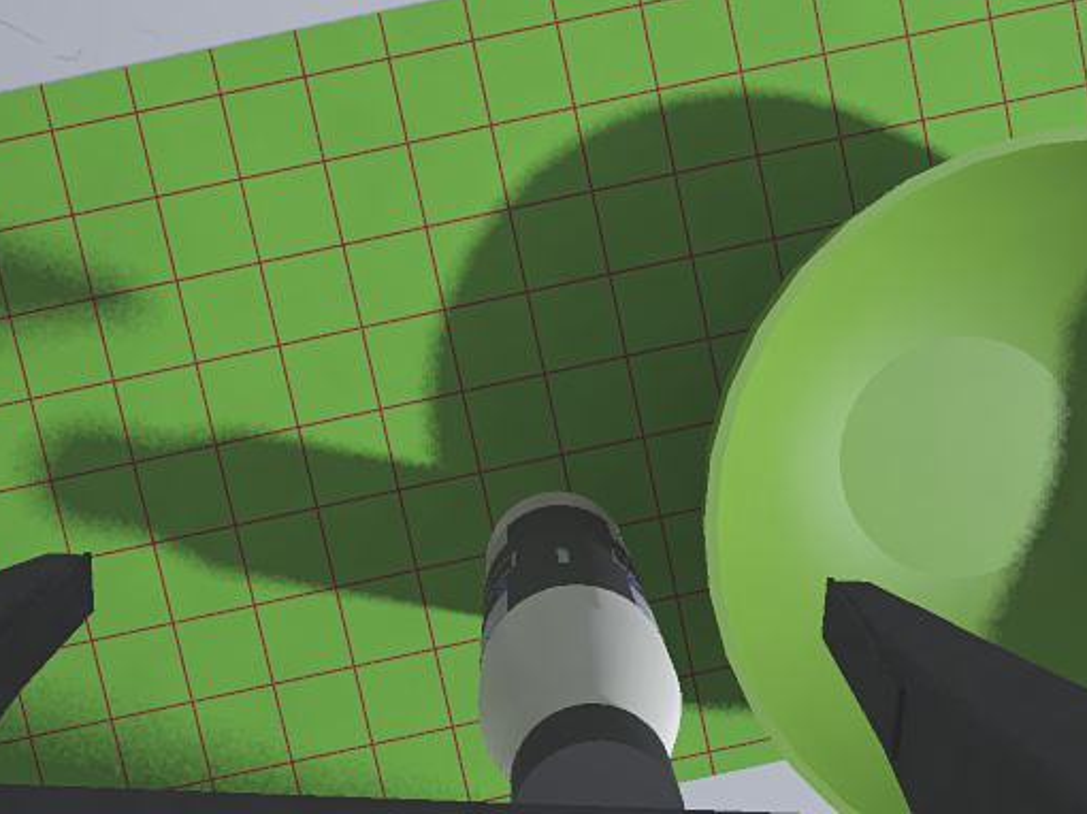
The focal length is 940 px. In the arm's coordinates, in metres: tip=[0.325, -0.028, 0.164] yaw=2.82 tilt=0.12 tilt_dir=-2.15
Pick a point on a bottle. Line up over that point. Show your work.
Bottle: at (574, 663)
Where the gripper would land: (482, 412)
Offset right in the picture: about 0.021 m
Offset up in the picture: about -0.029 m
Picture right, in the arm's axes = (cos(yaw), sin(yaw)) = (cos(2.82), sin(2.82)) = (-0.949, 0.316)
Picture up, in the arm's axes = (-sin(yaw), cos(yaw)) = (-0.316, -0.949)
Move = offset right * picture right + offset up * picture up = 0.021 * (-0.949, 0.316) + (-0.029) * (-0.316, -0.949) = (-0.011, 0.034) m
Goal = tip + move = (0.325, -0.028) + (-0.011, 0.034) = (0.314, 0.006) m
Length of the move = sqrt((-0.011)^2 + 0.034^2) = 0.036 m
Lined up already (within 0.02 m)? 0.036 >= 0.02, so no
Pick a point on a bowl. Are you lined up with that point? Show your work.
Bowl: at (977, 437)
Where the gripper would land: (482, 412)
Offset right in the picture: about 0.153 m
Offset up in the picture: about -0.003 m
Picture right, in the arm's axes = (cos(yaw), sin(yaw)) = (cos(2.82), sin(2.82)) = (-0.949, 0.316)
Picture up, in the arm's axes = (-sin(yaw), cos(yaw)) = (-0.316, -0.949)
Move = offset right * picture right + offset up * picture up = 0.153 * (-0.949, 0.316) + (-0.003) * (-0.316, -0.949) = (-0.144, 0.051) m
Goal = tip + move = (0.325, -0.028) + (-0.144, 0.051) = (0.181, 0.023) m
Length of the move = sqrt((-0.144)^2 + 0.051^2) = 0.153 m
Lined up (within 0.02 m)? 0.153 >= 0.02, so no
